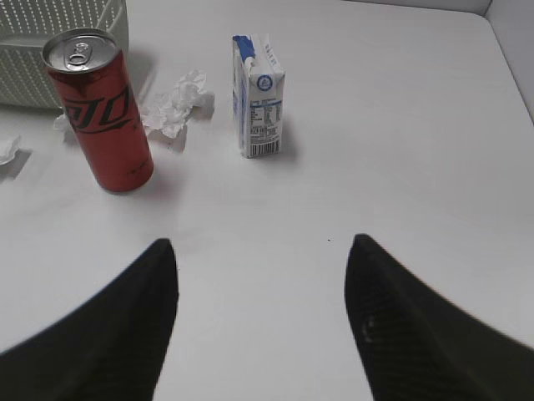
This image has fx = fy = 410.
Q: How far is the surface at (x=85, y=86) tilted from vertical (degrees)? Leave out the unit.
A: 2
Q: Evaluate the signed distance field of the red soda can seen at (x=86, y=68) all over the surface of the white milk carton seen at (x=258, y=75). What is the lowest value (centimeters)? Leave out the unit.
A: 8.6
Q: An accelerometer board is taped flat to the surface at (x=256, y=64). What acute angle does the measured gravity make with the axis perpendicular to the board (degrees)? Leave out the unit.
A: 8
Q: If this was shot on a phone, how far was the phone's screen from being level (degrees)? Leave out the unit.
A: 37
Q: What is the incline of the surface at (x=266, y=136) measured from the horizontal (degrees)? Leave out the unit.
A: 85
